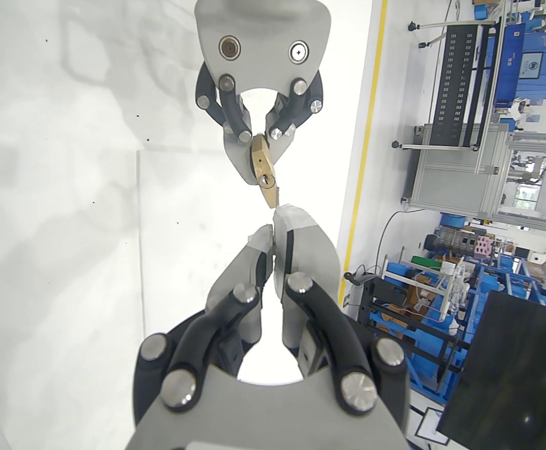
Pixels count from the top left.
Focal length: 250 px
pixel x=429, y=411 depth (from camera) ... 2.2 meters
pixel x=469, y=292 camera depth ... 3.5 meters
line length pixel x=429, y=411 to pixel x=515, y=381 ... 0.9 meters
depth of pixel x=516, y=48 ... 1.7 meters
